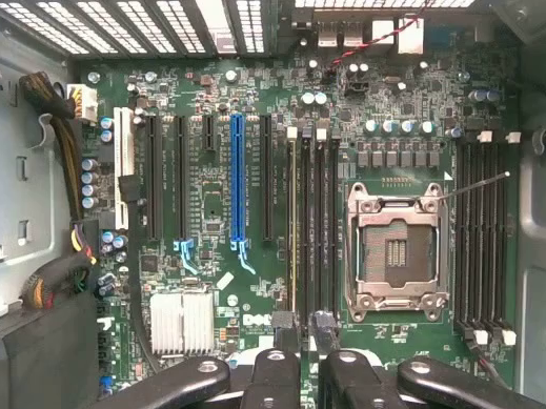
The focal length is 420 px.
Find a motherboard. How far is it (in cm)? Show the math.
Position in the image: (297, 175)
Edges: (87, 216), (516, 204)
Span in pixels = √((516 - 87)² + (216 - 204)²) = 429 px
Actual span ≈ 32.5 cm
Distance = focal length × actual span / span in pixels = 420 × 32.5 / 429 = 31.8 cm
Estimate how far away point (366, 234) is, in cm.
30.9
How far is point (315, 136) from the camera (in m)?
0.31
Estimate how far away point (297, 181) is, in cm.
30.9
